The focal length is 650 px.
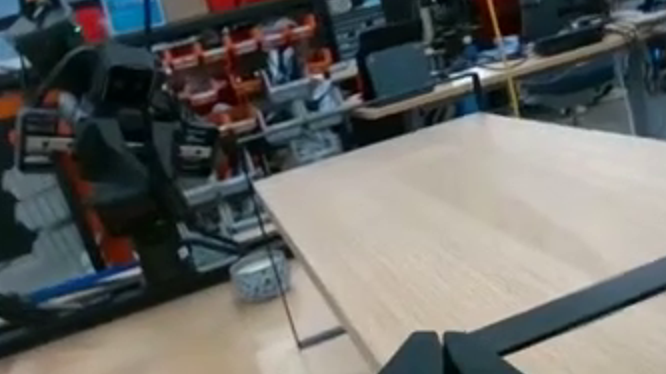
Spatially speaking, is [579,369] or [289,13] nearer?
[579,369]

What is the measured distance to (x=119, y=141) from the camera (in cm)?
59.5

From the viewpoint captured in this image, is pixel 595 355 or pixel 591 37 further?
pixel 591 37

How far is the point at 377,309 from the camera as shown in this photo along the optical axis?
229 mm

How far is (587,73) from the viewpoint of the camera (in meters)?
3.208

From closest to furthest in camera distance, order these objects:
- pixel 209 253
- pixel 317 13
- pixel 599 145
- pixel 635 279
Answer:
pixel 635 279 → pixel 599 145 → pixel 209 253 → pixel 317 13

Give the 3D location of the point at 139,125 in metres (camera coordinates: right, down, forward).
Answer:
(-0.181, -0.057, 0.628)

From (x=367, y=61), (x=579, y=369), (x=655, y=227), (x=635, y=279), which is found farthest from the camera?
(x=367, y=61)

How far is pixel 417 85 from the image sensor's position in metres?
2.576

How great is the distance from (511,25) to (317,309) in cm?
342.2

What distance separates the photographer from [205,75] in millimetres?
2646

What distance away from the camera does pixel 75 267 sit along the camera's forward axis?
9.738ft

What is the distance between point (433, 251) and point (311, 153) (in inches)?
89.29

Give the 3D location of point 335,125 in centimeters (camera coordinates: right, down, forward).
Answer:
(1.2, -24.0, 259.4)

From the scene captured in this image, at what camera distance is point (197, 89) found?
264.7cm

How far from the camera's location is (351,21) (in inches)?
126.79

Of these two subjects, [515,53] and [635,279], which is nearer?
[635,279]

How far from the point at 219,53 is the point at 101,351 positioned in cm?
207.4

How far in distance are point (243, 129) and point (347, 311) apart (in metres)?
2.444

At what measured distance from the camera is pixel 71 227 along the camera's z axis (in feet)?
9.578

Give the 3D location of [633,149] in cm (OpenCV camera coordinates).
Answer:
(15.6, -2.0, 32.8)

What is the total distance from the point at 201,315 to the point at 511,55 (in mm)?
2610

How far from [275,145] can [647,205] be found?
2.363 m
